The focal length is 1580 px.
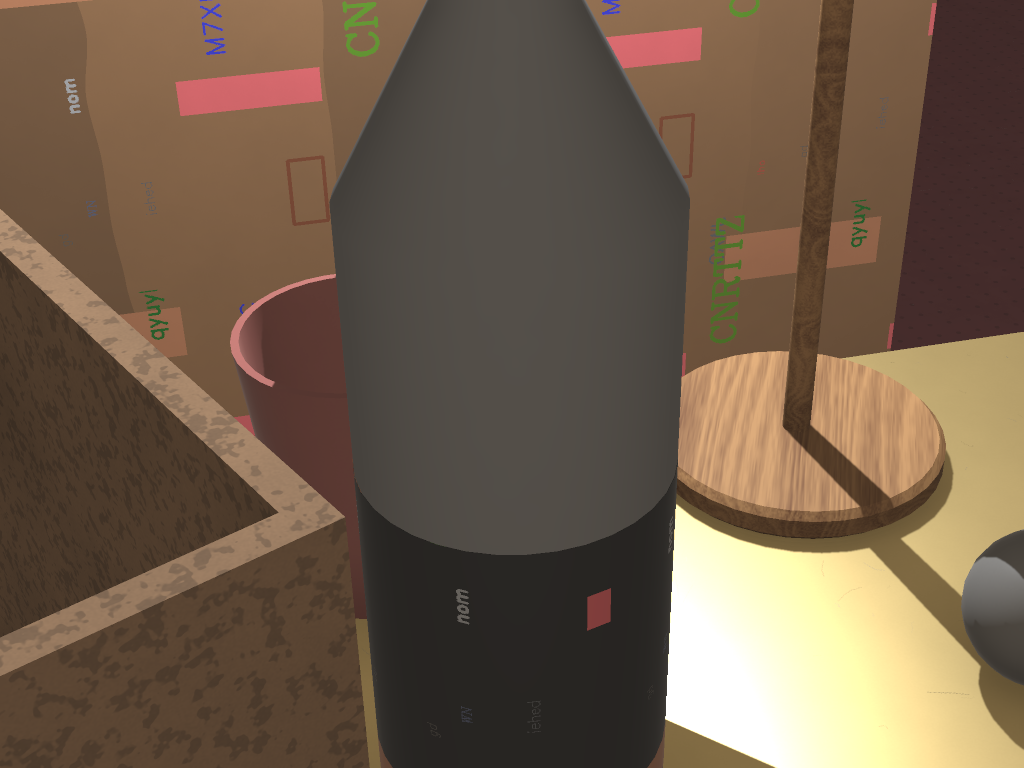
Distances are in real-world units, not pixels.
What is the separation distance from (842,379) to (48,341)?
418mm

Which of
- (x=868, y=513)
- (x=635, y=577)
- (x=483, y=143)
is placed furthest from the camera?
(x=868, y=513)

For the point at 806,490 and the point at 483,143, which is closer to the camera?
the point at 483,143

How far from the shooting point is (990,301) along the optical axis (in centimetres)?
210.6

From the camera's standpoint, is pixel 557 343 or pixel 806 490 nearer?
pixel 557 343

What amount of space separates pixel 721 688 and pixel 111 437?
0.278 meters

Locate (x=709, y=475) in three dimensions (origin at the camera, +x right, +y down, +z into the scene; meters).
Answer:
(0.082, 0.038, 0.653)

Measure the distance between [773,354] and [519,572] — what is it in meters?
0.361

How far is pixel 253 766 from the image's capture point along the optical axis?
31.5cm

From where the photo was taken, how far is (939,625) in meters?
0.595

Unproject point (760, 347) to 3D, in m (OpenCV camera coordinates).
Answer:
(0.188, -0.028, 1.192)

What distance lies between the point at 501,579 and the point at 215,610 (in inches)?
4.66

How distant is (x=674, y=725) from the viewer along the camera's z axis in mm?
554

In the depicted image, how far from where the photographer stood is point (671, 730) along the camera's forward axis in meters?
0.552

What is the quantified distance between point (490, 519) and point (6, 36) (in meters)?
0.672

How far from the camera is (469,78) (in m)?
0.346

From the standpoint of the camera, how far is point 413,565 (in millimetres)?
405

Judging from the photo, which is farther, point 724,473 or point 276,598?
point 724,473

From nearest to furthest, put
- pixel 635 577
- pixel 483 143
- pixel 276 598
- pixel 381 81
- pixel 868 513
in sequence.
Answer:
pixel 276 598 < pixel 483 143 < pixel 635 577 < pixel 868 513 < pixel 381 81

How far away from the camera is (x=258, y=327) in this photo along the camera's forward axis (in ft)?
1.922

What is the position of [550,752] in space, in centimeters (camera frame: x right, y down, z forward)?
(1.1, 10.1, 43.1)

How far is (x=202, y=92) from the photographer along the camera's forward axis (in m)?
0.986

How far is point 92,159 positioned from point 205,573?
2.480 ft
